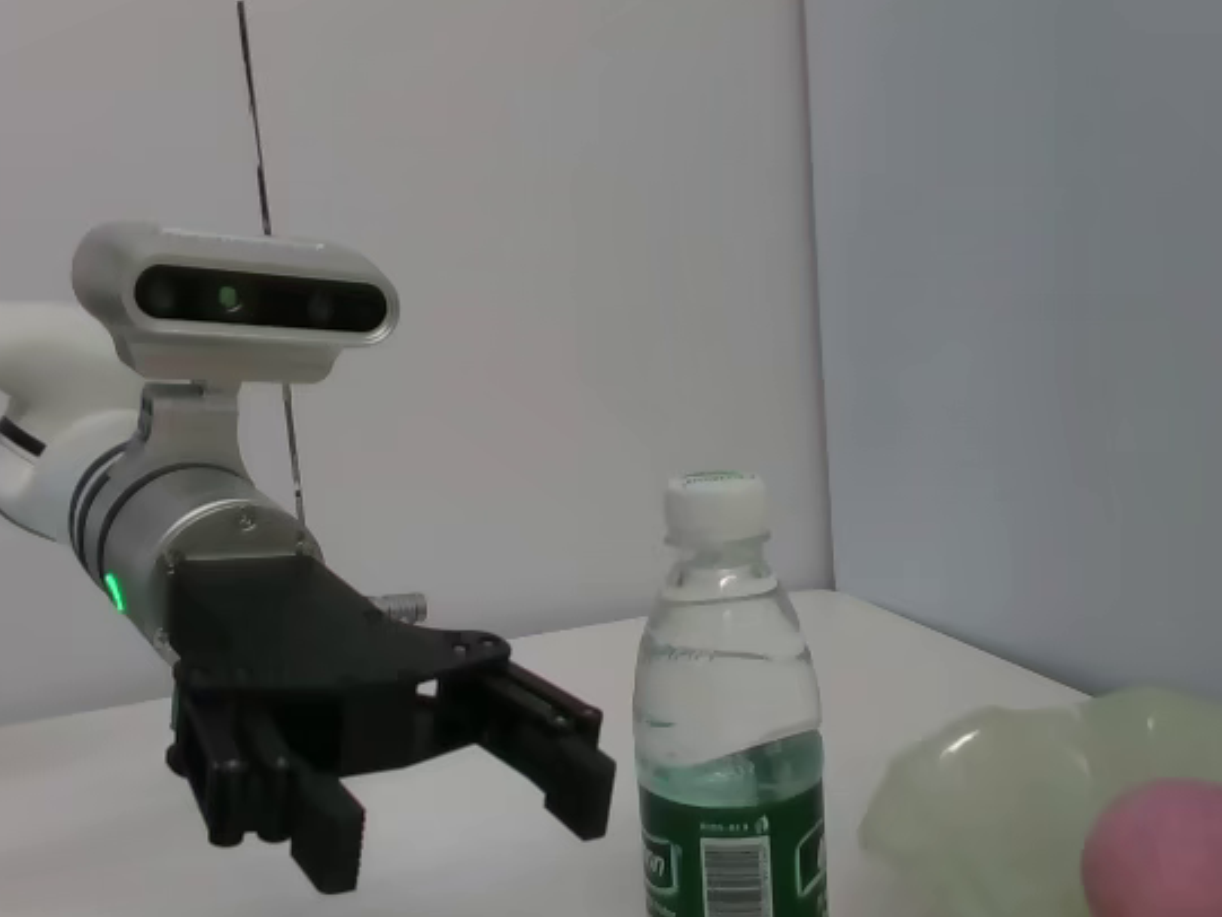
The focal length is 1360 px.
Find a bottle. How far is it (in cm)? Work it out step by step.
Pixel: (735, 784)
Edge pixels: (636, 756), (821, 748)
Span in the image = sqrt((821 - 636)**2 + (756 - 748)**2) = 185 px
Physical span ~ 5.8 cm
Distance = focal length * physical span / span in the image = 1360 * 5.8 / 185 = 42.6 cm
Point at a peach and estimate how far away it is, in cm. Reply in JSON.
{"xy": [1189, 872], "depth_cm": 43.5}
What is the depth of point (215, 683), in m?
0.335
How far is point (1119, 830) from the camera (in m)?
0.457
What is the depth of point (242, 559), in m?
0.405
